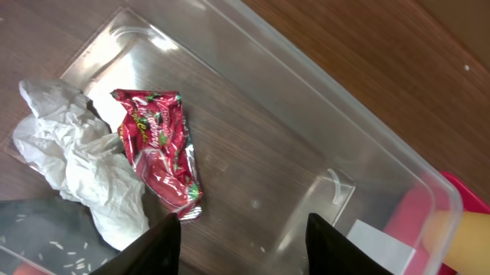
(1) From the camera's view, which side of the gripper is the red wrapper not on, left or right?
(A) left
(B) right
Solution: B
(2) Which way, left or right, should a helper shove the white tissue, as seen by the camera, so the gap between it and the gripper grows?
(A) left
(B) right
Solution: A
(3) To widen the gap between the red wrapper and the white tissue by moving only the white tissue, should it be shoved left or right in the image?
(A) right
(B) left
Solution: B
